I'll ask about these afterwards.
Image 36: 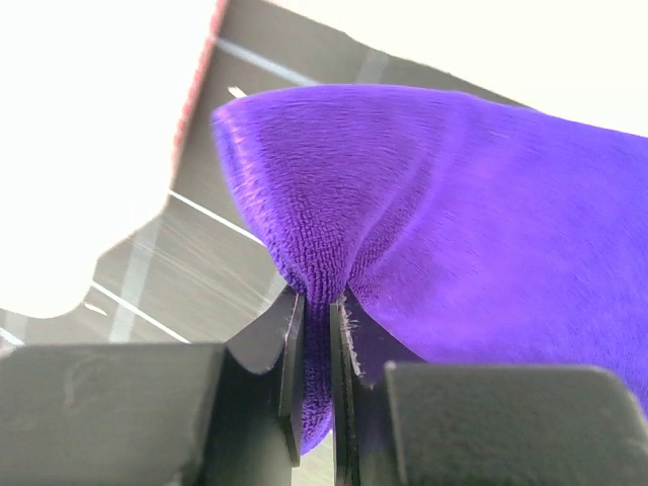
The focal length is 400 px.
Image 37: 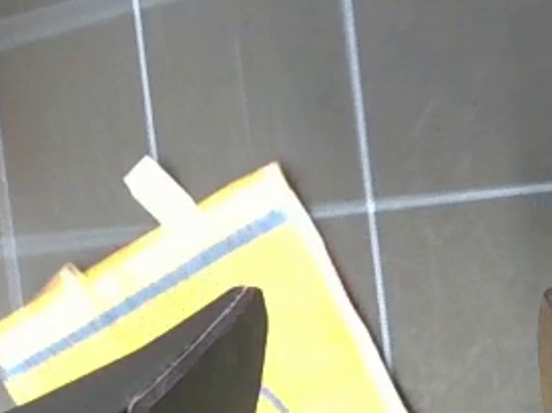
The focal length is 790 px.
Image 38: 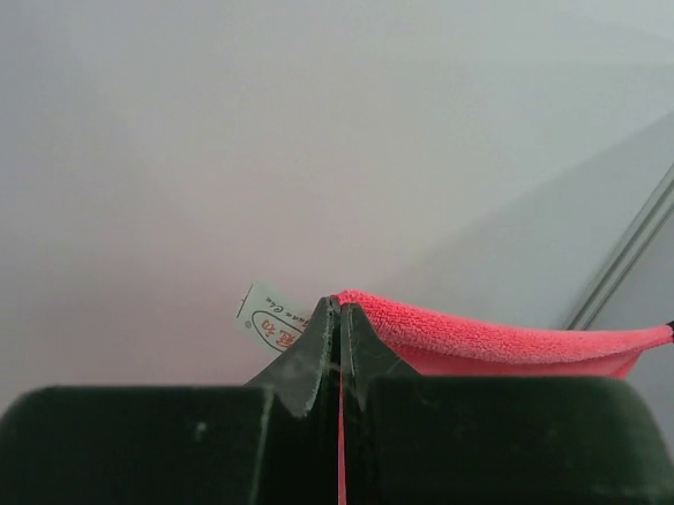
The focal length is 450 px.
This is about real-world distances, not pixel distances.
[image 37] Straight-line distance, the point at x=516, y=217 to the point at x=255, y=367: 0.17m.
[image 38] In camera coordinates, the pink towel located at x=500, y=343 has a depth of 0.19m.
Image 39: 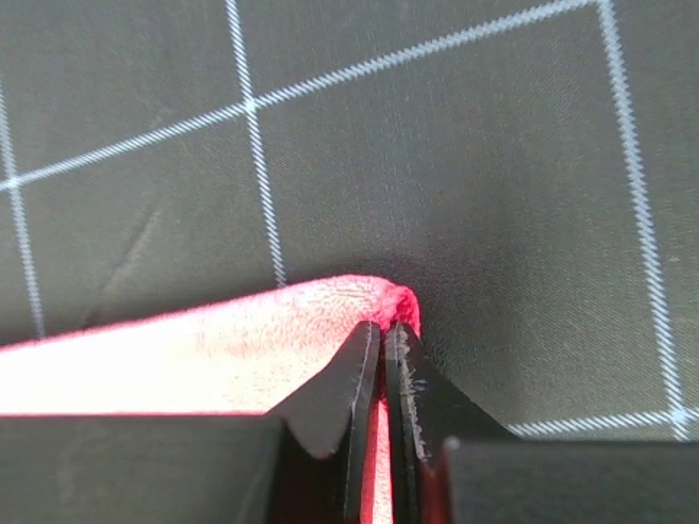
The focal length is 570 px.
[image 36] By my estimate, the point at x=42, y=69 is 0.26m from the camera.
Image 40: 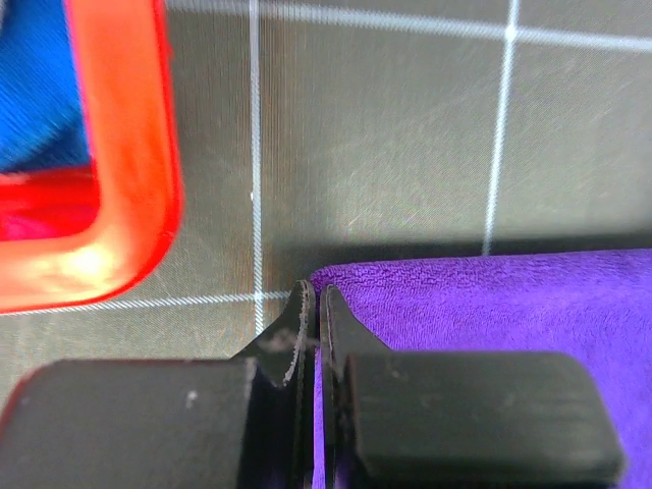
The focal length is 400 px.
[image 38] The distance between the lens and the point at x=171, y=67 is 0.27m.
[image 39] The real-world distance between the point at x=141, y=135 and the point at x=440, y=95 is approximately 0.10m.
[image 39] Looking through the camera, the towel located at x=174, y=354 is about 0.18m away.
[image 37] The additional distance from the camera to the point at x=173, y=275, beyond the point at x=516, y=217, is 0.09m.
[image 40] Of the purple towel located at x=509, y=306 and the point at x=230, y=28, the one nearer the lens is the point at x=230, y=28.
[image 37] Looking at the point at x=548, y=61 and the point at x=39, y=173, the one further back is the point at x=39, y=173.
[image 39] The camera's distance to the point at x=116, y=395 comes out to 0.19m.
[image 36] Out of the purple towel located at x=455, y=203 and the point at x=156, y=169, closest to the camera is the purple towel located at x=455, y=203.
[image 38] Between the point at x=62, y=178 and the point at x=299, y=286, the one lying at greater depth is the point at x=299, y=286.
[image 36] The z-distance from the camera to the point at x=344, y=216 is 0.14m.
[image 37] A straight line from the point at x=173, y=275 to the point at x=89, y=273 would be 0.06m long.
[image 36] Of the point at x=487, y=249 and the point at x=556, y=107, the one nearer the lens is the point at x=487, y=249.
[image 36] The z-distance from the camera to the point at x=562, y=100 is 0.20m.
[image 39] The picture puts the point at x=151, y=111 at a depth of 0.19m.
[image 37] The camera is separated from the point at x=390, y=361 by 0.32m.
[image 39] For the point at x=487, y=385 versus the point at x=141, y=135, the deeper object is the point at x=141, y=135.
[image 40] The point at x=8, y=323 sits 0.15m from the camera.
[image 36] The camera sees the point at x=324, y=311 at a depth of 0.12m.
